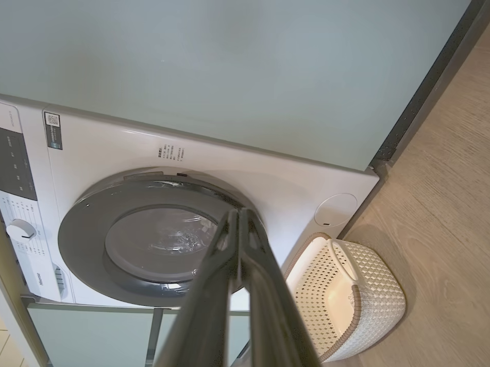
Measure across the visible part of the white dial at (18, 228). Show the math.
Actual span ≈ 5.4 cm
Endpoints: (11, 221), (29, 240)
Span in the image = √((29 - 11)² + (240 - 221)²) = 26 px
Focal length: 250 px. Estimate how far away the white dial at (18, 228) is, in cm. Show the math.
Depth = focal length · actual span / span in the image = 250 · 5.4 / 26 = 51.9 cm
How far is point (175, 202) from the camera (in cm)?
51.8
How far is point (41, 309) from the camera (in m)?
0.707
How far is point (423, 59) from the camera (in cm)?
43.9
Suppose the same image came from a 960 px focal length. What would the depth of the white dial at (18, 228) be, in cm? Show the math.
Depth = focal length · actual span / span in the image = 960 · 5.4 / 26 = 199.4 cm
